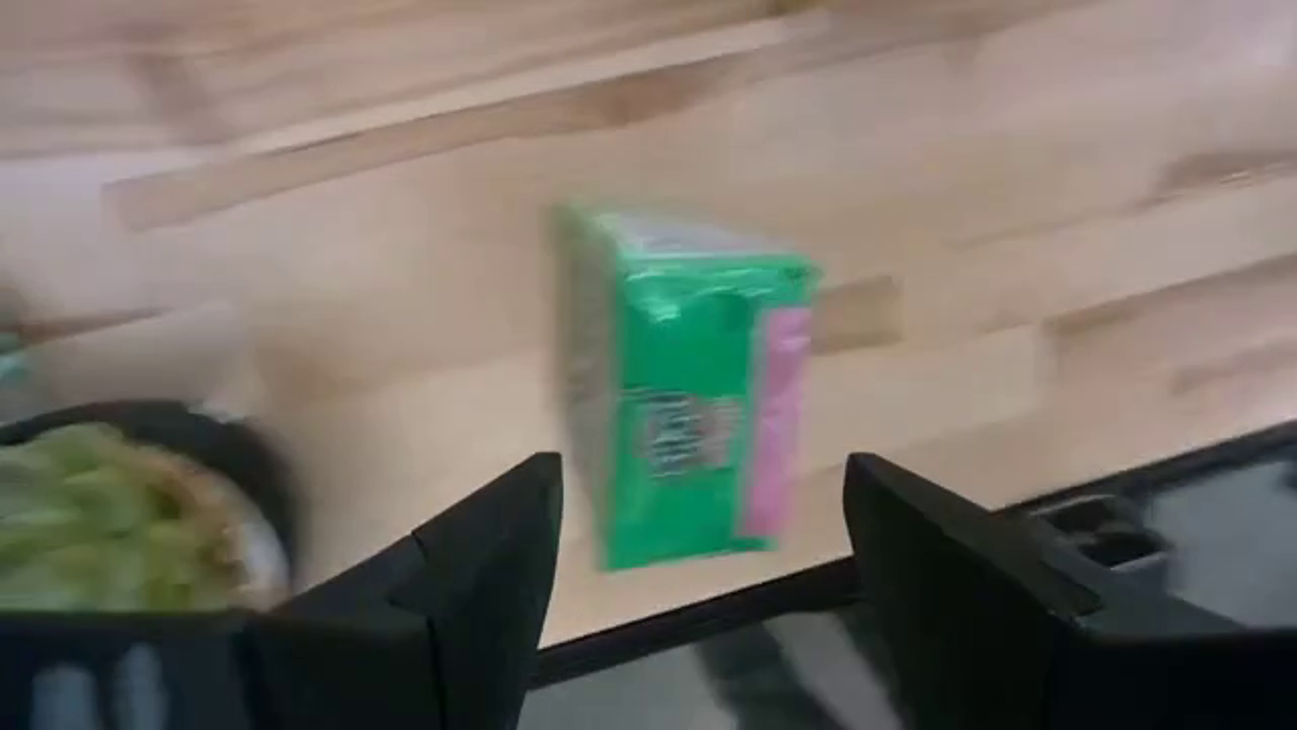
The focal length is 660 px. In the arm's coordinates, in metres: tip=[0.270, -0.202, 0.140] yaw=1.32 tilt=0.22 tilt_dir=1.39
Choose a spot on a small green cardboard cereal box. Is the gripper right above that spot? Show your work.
Small green cardboard cereal box: at (679, 386)
Going straight down, the gripper lands at: (667, 412)
Error right in the image ≈ 0.003 m
Error up in the image ≈ 0.006 m
Image right, in the arm's axes = (cos(yaw), sin(yaw)) = (cos(1.32), sin(1.32)) = (0.248, 0.969)
Image up, in the arm's axes = (-sin(yaw), cos(yaw)) = (-0.969, 0.248)
Move = error right × image right + error up × image up = 0.003 × (0.248, 0.969) + 0.006 × (-0.969, 0.248) = (-0.005, 0.004) m
Target = tip + move = (0.270, -0.202) + (-0.005, 0.004) = (0.265, -0.198) m
Length of the move = √((-0.005)² + 0.004²) = 0.006 m
Lined up (within 0.02 m)? 0.006 < 0.02, so yes
